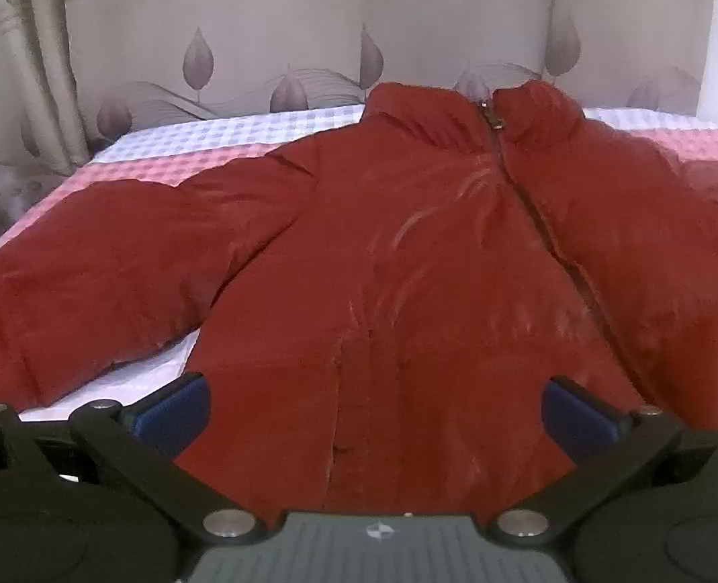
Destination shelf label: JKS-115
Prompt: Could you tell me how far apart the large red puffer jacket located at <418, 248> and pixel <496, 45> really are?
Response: 16.1 in

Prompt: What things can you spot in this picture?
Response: A jacket, checkered cloth, patterned curtain and gripper

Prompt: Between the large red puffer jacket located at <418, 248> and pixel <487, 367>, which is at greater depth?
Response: the large red puffer jacket located at <418, 248>

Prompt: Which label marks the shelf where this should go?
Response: JKS-115

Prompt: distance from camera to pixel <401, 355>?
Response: 9.8 in

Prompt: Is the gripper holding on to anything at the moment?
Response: No, its jaws are open and don't appear to be holding anything.

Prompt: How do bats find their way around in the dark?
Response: Many bats use echolocation, making high-pitched sounds and listening for the echoes.

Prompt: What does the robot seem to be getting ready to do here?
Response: It looks like it may be about to fold or handle the jacket laid out in front of it.

